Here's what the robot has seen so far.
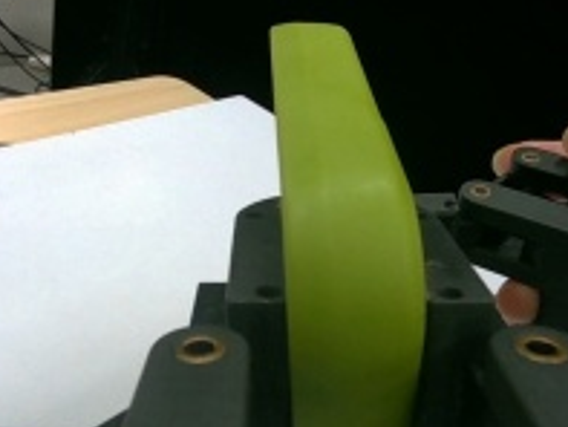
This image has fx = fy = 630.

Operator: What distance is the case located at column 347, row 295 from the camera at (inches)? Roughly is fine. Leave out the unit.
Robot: 3
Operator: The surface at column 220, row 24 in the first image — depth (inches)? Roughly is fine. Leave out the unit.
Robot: 54
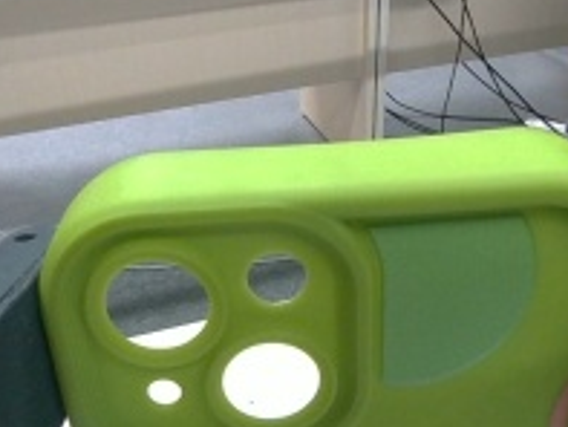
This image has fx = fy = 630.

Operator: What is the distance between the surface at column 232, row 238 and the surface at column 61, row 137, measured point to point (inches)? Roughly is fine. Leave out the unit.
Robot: 92
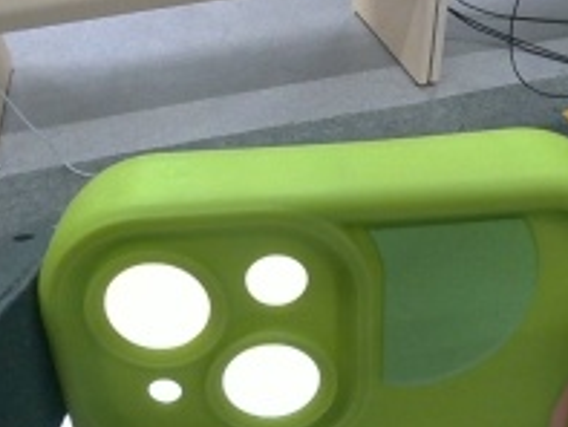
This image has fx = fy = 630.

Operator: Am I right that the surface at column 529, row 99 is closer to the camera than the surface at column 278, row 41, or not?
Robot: yes
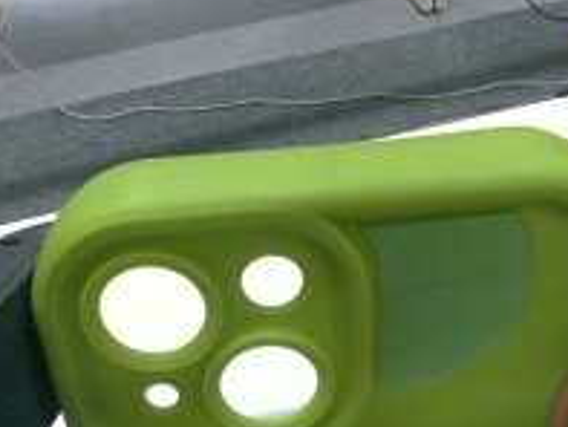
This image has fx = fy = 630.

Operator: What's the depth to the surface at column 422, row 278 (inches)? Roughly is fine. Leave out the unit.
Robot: 3
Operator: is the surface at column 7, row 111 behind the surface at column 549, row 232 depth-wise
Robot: yes
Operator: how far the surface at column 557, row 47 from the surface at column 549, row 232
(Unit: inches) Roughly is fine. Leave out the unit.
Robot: 64
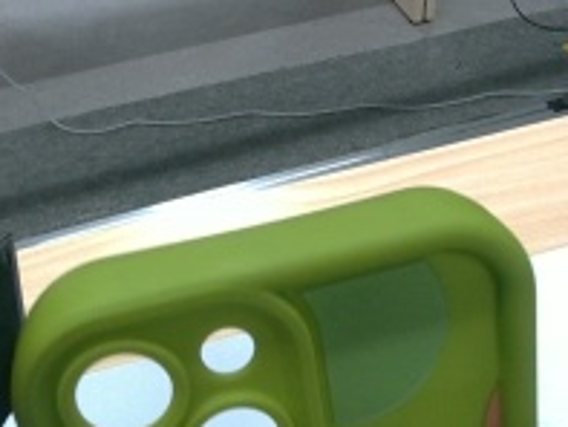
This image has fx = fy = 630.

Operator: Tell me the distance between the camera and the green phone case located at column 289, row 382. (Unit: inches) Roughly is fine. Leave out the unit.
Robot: 3
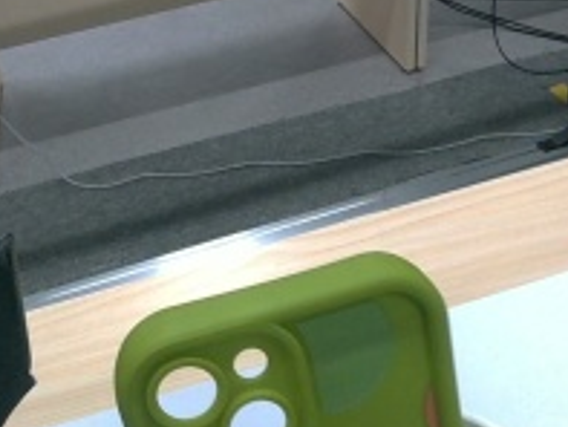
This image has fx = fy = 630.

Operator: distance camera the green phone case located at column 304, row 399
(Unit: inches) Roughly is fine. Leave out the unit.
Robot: 5
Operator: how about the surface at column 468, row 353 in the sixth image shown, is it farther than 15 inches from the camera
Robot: no
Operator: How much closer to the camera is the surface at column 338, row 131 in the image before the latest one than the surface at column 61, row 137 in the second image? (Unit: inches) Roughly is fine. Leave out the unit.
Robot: 33
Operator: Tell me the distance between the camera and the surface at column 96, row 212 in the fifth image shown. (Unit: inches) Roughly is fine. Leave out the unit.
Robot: 50
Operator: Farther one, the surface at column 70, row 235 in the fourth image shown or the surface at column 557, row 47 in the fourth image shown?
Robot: surface at column 557, row 47 in the fourth image shown
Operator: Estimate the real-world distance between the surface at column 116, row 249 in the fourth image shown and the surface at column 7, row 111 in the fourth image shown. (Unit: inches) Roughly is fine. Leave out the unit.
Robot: 63
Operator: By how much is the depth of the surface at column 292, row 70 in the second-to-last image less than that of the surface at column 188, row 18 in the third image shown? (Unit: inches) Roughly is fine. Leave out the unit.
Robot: 24
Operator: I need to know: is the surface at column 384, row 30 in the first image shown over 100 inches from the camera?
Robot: no
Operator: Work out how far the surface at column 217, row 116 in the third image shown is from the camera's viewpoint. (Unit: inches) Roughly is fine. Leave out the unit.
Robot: 66
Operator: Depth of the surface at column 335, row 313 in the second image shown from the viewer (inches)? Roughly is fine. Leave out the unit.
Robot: 3
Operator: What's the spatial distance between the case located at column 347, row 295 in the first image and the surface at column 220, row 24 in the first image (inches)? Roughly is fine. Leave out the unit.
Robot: 54
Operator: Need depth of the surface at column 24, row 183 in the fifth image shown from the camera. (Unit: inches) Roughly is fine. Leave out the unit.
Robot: 53
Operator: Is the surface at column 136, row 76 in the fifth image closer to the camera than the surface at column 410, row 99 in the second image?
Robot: yes
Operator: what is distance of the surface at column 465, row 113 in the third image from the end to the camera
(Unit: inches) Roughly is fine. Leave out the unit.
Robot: 54
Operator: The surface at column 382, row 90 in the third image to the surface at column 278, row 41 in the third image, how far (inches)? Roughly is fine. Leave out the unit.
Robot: 18
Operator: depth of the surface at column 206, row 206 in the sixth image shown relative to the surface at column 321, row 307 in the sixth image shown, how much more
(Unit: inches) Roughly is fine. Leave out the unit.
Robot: 51
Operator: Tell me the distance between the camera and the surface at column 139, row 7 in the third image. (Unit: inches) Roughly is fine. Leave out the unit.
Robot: 56
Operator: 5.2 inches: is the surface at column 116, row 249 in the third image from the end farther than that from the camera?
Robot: no
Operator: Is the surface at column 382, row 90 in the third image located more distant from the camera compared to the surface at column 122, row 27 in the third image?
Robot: no
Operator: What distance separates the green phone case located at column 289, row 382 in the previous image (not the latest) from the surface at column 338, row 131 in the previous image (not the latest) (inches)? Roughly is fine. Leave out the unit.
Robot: 52
